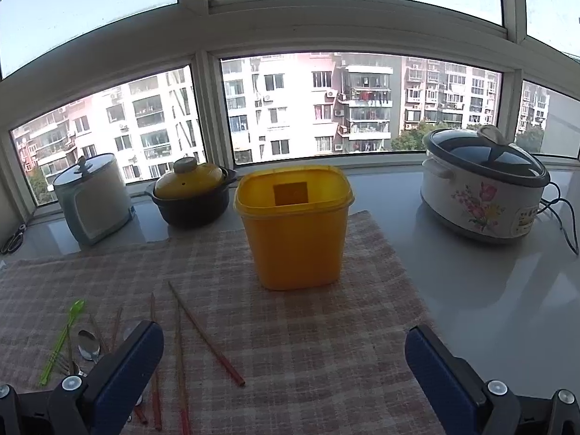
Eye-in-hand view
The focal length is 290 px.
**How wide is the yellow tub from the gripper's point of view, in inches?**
approx. 4.8 inches

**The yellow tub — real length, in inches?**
approx. 6.7 inches

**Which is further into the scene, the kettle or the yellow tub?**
the kettle

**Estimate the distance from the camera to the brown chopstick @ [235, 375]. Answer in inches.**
approx. 11.9 inches

